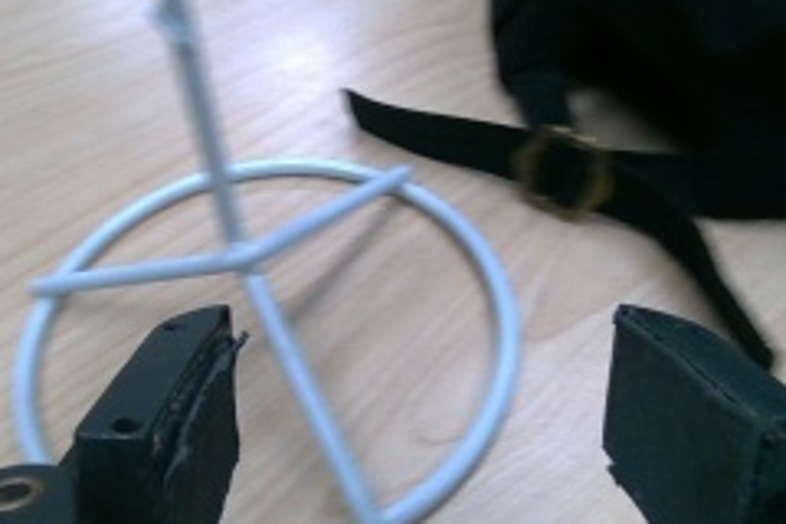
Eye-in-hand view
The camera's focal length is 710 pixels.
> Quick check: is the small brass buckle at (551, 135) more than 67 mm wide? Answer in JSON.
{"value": false}
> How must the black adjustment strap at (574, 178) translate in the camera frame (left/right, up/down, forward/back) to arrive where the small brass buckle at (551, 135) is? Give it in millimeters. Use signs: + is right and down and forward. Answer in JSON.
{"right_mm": -7, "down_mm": -13, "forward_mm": 0}
